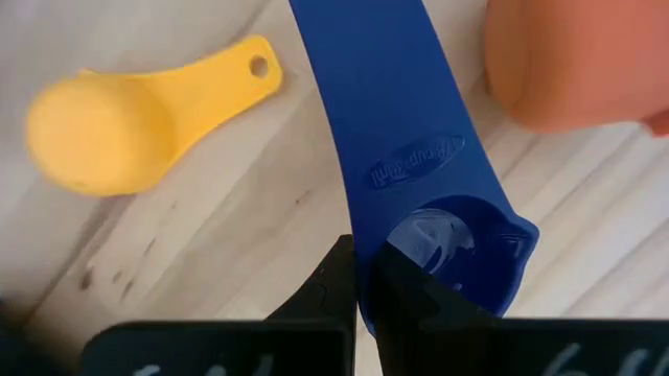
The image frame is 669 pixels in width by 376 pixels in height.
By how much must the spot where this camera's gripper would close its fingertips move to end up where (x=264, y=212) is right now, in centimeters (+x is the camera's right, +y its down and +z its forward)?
(-4.9, -0.4, 9.3)

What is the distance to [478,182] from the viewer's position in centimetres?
9.2

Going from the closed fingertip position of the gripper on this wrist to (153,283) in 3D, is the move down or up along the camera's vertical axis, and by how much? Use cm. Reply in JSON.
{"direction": "down", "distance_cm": 4.1}

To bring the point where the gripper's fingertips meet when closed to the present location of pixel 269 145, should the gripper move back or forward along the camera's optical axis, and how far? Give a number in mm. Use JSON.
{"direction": "forward", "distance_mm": 85}

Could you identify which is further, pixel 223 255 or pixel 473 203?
pixel 223 255

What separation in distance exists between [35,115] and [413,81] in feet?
0.566

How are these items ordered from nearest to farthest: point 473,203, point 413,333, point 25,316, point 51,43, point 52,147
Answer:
point 413,333, point 473,203, point 52,147, point 51,43, point 25,316

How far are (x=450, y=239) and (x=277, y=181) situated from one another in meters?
0.113

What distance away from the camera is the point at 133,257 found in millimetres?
208

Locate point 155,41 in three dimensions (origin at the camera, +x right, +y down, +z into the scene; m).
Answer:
(-0.095, -0.080, 0.183)

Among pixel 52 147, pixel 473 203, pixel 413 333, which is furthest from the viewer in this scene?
pixel 52 147

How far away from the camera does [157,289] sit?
21.2 centimetres

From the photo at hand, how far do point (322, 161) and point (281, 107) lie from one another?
0.125ft

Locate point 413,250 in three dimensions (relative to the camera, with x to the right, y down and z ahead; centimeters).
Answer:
(2.6, 1.9, 10.6)

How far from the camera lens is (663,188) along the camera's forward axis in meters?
0.200

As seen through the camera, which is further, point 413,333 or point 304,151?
point 304,151

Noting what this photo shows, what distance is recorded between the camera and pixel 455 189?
9.0 cm

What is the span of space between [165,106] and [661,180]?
28.9cm

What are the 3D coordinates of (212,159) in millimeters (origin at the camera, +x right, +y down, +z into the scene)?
(-68, -17, 196)

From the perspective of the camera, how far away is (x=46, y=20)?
180 millimetres

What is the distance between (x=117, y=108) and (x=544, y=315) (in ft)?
0.899

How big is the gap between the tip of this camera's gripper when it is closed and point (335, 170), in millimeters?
93

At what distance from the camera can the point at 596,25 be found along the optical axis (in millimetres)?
114

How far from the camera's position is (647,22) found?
0.366ft

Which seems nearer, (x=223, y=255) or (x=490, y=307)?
(x=490, y=307)

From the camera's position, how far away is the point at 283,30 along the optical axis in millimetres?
182

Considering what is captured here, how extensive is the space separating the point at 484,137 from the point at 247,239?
152mm
